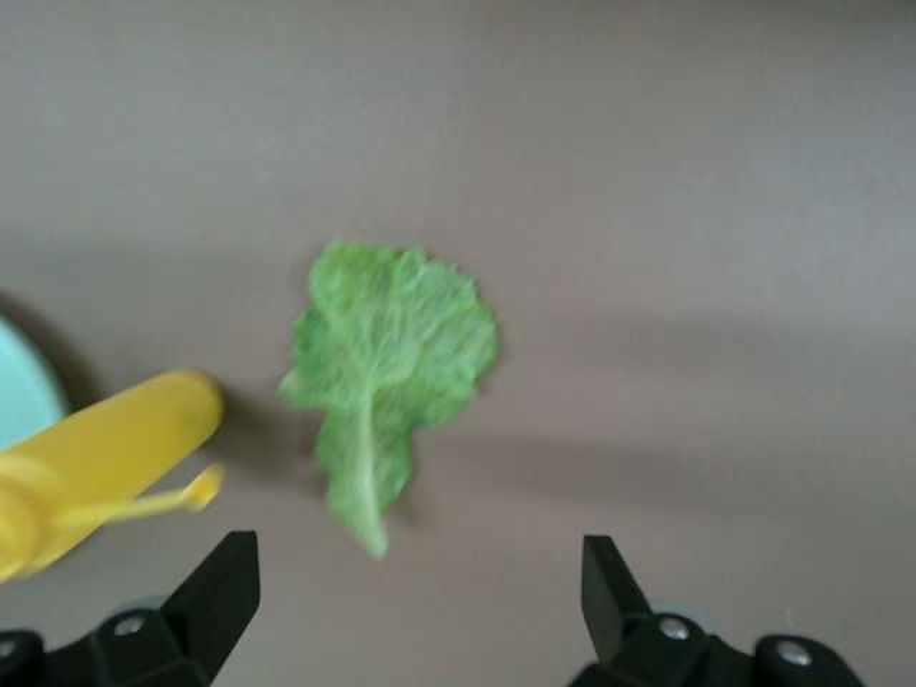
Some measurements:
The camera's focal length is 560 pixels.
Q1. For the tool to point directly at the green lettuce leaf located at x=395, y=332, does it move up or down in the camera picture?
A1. up

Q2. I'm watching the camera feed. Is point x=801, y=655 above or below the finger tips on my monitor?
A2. Below.

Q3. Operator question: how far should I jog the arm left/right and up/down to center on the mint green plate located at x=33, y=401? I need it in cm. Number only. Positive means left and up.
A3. (24.4, 0.7)

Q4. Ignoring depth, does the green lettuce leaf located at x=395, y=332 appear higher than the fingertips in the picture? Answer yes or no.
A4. Yes.

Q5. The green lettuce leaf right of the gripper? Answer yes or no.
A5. No.

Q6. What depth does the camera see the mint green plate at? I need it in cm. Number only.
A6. 32.9

